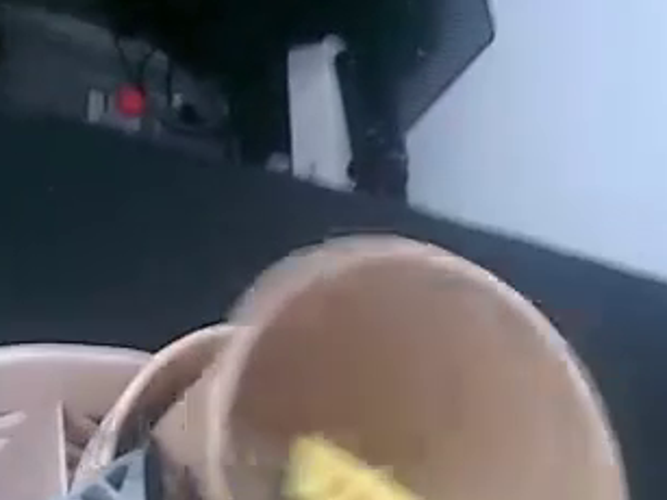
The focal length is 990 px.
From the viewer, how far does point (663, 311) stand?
2.002 ft

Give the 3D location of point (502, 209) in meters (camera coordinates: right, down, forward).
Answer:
(0.196, -0.046, 1.171)

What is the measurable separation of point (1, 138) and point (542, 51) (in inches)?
32.64

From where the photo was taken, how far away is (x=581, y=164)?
107.0 cm

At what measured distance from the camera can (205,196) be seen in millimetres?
476

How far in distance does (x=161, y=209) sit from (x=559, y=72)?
757mm

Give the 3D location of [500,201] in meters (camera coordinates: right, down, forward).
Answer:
(0.195, -0.056, 1.177)

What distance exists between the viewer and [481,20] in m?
1.25

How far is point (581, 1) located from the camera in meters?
1.11

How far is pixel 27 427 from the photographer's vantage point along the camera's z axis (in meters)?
0.27

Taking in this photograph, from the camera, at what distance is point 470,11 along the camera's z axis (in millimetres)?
1270

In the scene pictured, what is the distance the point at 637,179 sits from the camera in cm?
99.6

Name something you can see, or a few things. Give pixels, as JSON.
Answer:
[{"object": "crushable paper cup", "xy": [442, 392]}]
